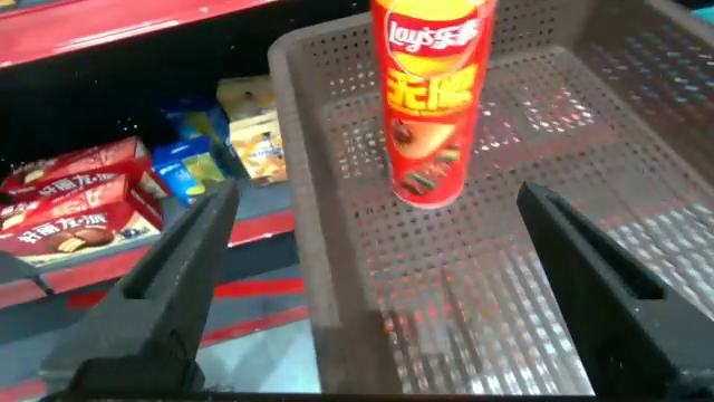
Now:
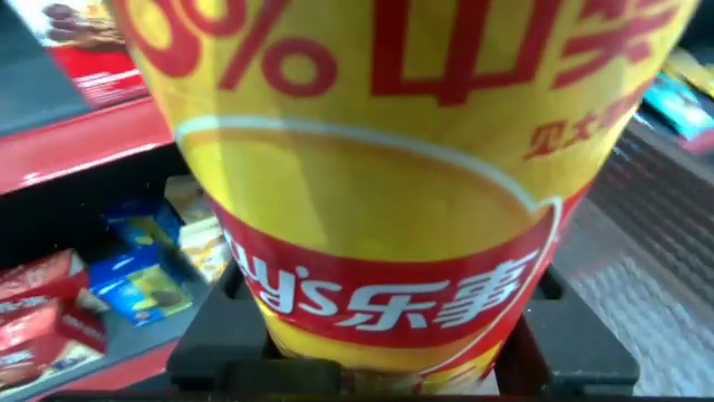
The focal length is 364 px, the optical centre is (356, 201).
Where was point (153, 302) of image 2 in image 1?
[203, 189]
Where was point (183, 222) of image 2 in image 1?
[230, 121]
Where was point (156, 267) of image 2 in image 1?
[208, 155]
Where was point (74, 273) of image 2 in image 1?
[138, 156]
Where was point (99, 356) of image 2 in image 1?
[158, 232]
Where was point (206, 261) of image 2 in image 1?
[251, 156]
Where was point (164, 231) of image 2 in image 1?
[214, 129]
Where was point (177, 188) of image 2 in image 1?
[229, 89]
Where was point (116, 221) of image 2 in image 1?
[174, 116]
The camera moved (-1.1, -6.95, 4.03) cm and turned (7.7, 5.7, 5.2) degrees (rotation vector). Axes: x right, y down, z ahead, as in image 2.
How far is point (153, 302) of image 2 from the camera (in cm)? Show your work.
Same point in image 1: (203, 189)
Lens distortion: small
Corrected for the turn = (203, 189) rotated by (-7.7, -5.7, -5.2) degrees = (159, 255)
Shift in y = 255 - 302 = -47 px
Pixels from centre = 255 - 201 = 54 px
Depth = (focal length × move down - pixels from centre × move ahead) / shift = (364 × (-6.95) - 54 × 4.03) / (-47) = (-2529.8 - 217.62) / (-47) = -2747.42 / (-47) = 58.5 cm
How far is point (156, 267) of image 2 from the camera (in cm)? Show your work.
Same point in image 1: (208, 155)
Lens distortion: small
Corrected for the turn = (208, 155) rotated by (-7.7, -5.7, -5.2) degrees = (163, 219)
Shift in y = 219 - 267 = -48 px
Pixels from centre = 219 - 201 = 18 px
Depth = (focal length × move down - pixels from centre × move ahead) / shift = (364 × (-6.95) - 18 × 4.03) / (-48) = (-2529.8 - 72.54) / (-48) = -2602.34 / (-48) = 54.2 cm
